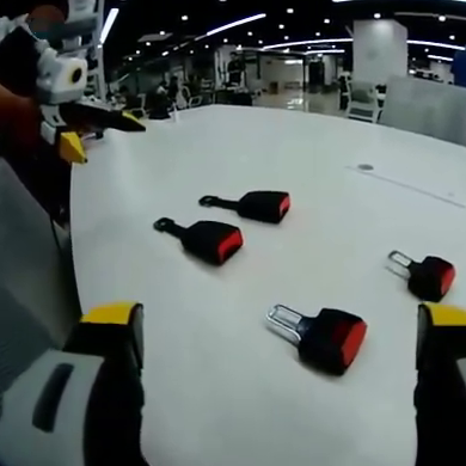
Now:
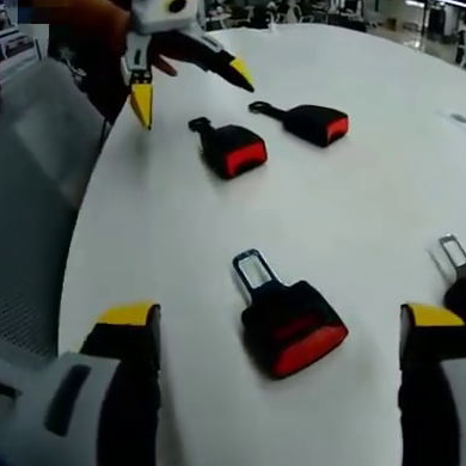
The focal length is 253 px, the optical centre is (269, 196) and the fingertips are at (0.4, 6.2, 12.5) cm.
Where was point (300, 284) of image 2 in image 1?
[323, 311]
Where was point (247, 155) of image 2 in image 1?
[231, 243]
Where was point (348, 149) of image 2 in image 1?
[296, 219]
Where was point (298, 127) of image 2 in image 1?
[251, 212]
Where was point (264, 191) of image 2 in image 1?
[254, 266]
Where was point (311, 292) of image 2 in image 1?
[334, 311]
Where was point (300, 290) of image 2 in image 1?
[327, 313]
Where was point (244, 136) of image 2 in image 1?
[221, 228]
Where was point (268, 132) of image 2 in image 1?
[232, 220]
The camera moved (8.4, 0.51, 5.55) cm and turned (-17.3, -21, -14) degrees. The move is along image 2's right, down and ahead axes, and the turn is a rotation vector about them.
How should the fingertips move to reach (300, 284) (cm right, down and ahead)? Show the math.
Match in image 1: (323, 311)
Lens distortion: noticeable, but triangulation still works here
With the camera's turn undone = (323, 311) rotated by (17.3, 21, 14) degrees = (398, 258)
Disparity in x = 398 - 300 = 98 px
Pixels from centre = 398 - 269 = 129 px
Depth = (focal length × move right - pixels from centre × move ahead) / disparity = (253 × 8.4 - 129 × 5.55) / 98 = (2125.2 - 715.95) / 98 = 1409.25 / 98 = 14.4 cm
Right of the camera ≈ 1.8 cm
Down from the camera ≈ 5.3 cm
Offset = (right, down, depth) - fingertips = (1.8, 5.3, 14.4) - (0.4, 6.2, 12.5) = (1.4, -0.9, 1.9) cm
Would the fingertips close on that exact spot? no
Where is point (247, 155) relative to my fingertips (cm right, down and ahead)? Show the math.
Match in image 1: (231, 243)
Lens distortion: small
With the camera's turn undone = (231, 243) rotated by (17.3, 21, 14) degrees = (324, 167)
Disparity in x = 324 - 247 = 77 px
Pixels from centre = 324 - 269 = 55 px
Depth = (focal length × move right - pixels from centre × move ahead) / disparity = (253 × 8.4 - 55 × 5.55) / 77 = (2125.2 - 305.25) / 77 = 1819.95 / 77 = 23.6 cm
Right of the camera = (x - centre x) × depth / focal length = (247 - 269) × 23.6 / 253 = -2.1 cm
Down from the camera = (y - centre y) × depth / focal length = (155 - 196) × 23.6 / 253 = -3.8 cm
Offset = (right, down, depth) - fingertips = (-2.1, -3.8, 23.6) - (0.4, 6.2, 12.5) = (-2.5, -10.0, 11.1) cm
Would the fingertips close on that exact spot? no
